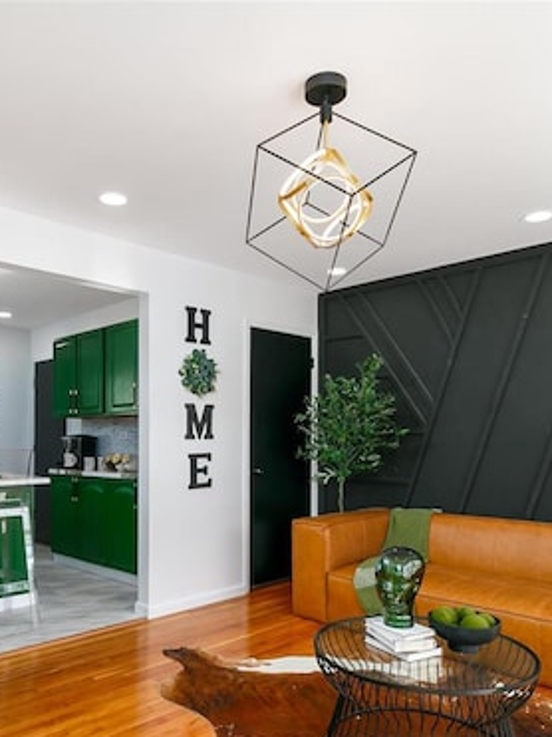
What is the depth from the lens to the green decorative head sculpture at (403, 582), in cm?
236.1
